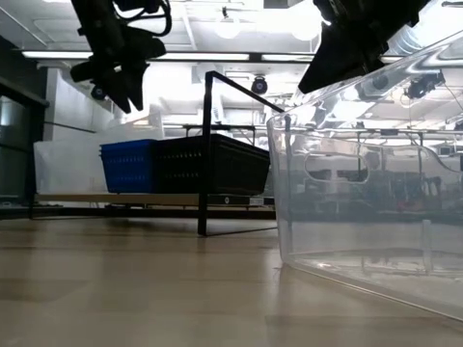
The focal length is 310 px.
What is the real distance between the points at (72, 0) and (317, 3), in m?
0.361
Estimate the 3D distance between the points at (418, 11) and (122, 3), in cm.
43.4
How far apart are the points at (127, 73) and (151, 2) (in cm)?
13.3
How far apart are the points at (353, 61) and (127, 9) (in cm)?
37.7
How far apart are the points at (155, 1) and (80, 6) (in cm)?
12.0
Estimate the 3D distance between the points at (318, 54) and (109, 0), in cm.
34.2
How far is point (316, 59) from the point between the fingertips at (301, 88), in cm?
3.9
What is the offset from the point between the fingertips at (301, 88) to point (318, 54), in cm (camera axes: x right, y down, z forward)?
1.7, -3.5, -2.2
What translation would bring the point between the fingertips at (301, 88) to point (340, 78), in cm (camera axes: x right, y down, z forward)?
4.6, -0.8, -1.3
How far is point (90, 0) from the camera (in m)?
0.468
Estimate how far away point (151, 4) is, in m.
0.532
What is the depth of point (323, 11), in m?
0.415
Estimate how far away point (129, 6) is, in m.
0.510
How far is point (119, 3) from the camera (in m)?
0.508
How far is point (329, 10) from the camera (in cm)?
40.4
